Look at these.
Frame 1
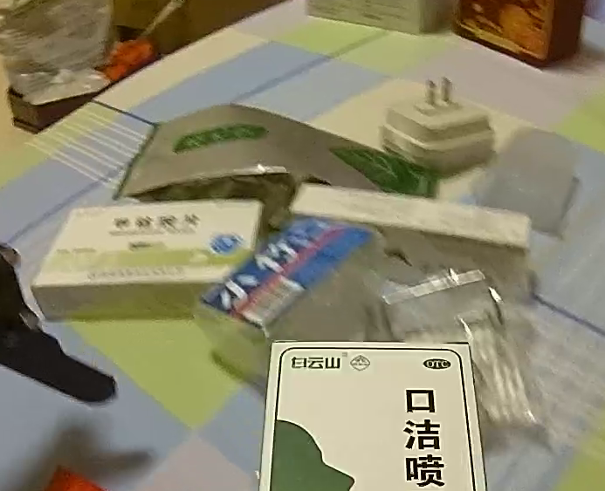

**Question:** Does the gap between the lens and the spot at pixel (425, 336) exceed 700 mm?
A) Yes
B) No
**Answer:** B

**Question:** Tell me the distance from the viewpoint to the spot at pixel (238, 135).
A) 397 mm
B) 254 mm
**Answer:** A

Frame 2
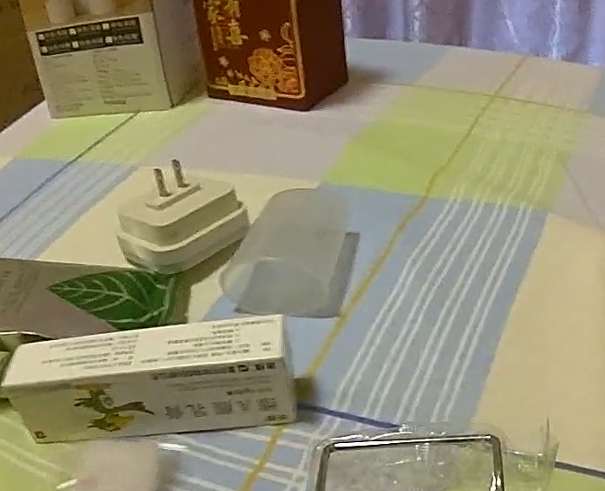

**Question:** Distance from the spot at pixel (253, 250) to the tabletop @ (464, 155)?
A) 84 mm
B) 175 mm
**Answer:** B

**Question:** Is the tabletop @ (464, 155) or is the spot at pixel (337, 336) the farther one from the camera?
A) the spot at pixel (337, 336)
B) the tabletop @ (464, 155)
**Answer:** B

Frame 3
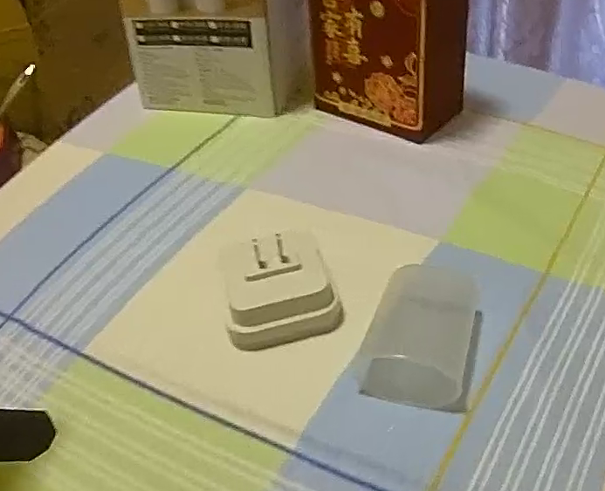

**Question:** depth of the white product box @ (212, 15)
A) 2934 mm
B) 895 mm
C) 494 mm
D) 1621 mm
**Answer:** C

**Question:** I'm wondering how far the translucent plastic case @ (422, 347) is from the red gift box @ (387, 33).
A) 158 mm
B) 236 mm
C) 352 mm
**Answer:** B

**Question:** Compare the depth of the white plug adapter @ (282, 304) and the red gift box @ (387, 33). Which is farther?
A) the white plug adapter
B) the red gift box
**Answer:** B

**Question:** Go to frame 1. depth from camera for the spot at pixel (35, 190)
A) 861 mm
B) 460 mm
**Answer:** B

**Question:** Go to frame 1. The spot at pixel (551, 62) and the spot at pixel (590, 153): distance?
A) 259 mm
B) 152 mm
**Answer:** B

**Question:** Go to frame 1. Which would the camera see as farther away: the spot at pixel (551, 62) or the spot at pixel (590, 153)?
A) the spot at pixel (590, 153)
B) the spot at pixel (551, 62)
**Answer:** B

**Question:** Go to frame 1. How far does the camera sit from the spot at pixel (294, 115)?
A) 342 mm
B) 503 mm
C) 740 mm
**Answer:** B

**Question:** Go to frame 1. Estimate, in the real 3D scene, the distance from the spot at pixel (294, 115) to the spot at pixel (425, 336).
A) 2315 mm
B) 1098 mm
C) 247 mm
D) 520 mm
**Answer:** C

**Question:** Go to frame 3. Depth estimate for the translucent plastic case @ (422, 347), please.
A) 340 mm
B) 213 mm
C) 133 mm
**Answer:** A

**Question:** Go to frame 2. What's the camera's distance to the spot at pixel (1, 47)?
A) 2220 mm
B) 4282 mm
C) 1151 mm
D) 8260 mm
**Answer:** C

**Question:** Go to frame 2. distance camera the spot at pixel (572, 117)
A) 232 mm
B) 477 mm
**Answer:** B

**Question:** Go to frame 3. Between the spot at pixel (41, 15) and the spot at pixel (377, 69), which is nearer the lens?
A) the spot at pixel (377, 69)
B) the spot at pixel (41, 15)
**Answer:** A

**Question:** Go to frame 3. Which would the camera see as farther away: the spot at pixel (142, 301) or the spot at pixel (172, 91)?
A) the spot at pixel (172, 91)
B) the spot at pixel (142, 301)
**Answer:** A

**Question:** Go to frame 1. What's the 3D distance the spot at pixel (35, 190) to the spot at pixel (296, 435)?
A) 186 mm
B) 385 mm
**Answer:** B

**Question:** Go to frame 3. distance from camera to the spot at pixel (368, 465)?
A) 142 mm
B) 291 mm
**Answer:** B

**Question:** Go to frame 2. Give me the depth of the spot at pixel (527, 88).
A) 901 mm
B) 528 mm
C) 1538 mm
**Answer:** B

